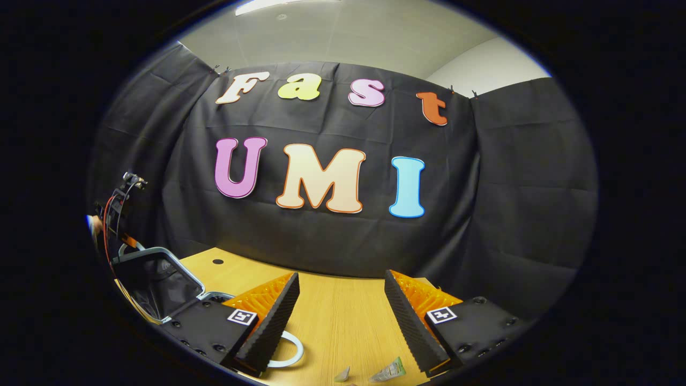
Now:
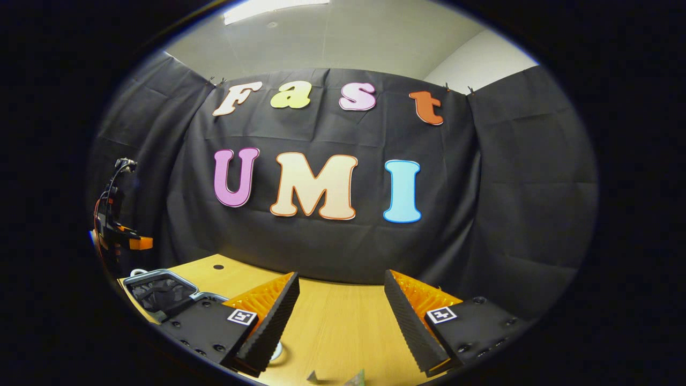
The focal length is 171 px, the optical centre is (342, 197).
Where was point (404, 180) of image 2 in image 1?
[409, 176]
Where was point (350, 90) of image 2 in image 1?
[360, 86]
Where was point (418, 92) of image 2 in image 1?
[425, 92]
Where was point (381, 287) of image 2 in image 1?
[383, 284]
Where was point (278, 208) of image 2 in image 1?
[285, 200]
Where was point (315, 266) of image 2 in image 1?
[319, 259]
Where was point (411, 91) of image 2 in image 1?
[418, 91]
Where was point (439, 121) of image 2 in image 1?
[443, 122]
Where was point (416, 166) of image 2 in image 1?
[421, 164]
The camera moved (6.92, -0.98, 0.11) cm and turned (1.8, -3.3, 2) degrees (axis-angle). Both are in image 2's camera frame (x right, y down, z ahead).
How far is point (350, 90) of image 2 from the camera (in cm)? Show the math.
Same point in image 1: (360, 86)
Lens distortion: too large to triangulate
Estimated depth ≈ 75.1 cm
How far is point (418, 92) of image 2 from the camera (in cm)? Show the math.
Same point in image 1: (425, 92)
Lens distortion: too large to triangulate
Estimated depth ≈ 74.9 cm
